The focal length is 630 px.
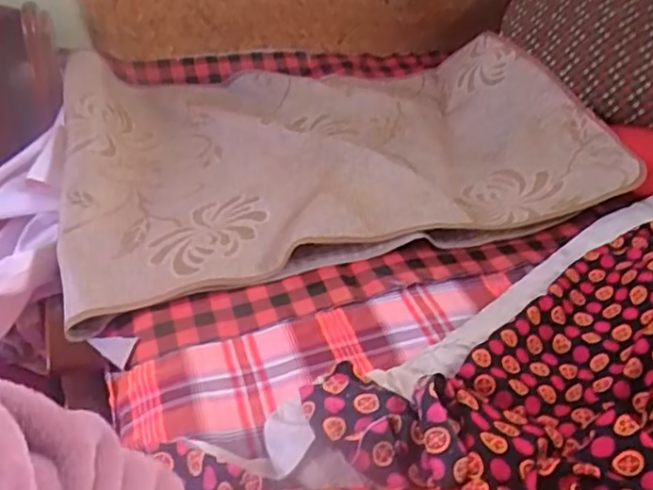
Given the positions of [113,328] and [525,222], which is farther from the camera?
[525,222]

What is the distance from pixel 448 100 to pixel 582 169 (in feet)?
1.35

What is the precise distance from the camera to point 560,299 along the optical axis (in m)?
0.83

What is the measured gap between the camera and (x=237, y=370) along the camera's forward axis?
2.621ft

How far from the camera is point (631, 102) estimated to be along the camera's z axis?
1209mm

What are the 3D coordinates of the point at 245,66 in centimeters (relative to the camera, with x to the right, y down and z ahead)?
(-19.7, -43.5, 154.9)

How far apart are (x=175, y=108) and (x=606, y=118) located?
2.819ft

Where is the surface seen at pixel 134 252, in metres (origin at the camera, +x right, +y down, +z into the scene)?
(-0.293, 0.011, 0.974)

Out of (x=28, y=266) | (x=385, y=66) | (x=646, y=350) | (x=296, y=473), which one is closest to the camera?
(x=296, y=473)

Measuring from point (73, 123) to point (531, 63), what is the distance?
0.93m

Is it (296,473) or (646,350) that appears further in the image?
(646,350)

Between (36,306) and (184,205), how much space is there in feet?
0.91

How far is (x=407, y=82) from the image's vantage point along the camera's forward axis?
60.77 inches

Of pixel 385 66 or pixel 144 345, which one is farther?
pixel 385 66

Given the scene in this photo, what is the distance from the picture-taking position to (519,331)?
77.4 centimetres

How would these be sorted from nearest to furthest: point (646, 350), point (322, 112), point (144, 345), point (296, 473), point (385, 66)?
point (296, 473), point (646, 350), point (144, 345), point (322, 112), point (385, 66)

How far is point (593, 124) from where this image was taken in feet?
3.92

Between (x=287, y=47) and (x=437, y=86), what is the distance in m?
0.38

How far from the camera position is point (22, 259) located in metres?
0.97

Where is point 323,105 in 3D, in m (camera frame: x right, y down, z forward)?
(-0.006, -0.304, 1.378)

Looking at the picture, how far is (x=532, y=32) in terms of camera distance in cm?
137.9

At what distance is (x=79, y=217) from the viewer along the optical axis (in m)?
1.03

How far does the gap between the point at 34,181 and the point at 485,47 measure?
0.99 meters
